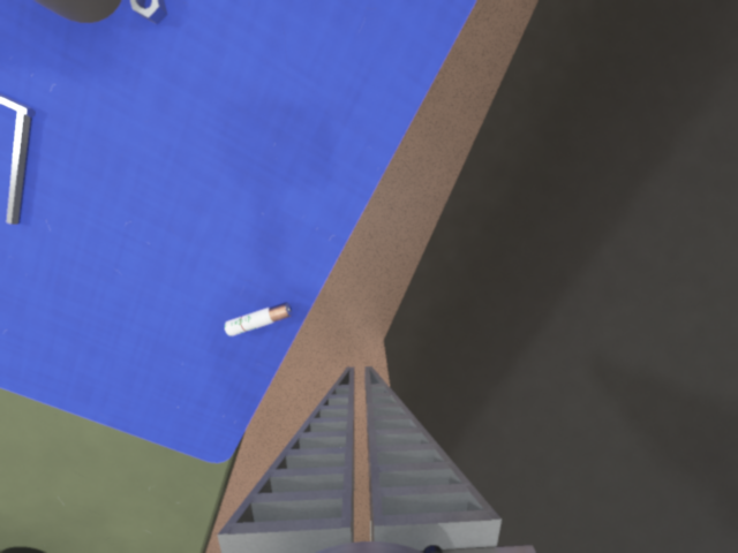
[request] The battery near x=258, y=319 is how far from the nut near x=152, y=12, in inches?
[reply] 6.6 inches.
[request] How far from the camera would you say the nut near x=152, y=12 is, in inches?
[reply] 5.3 inches.
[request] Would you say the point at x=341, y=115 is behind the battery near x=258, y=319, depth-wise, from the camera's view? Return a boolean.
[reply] False
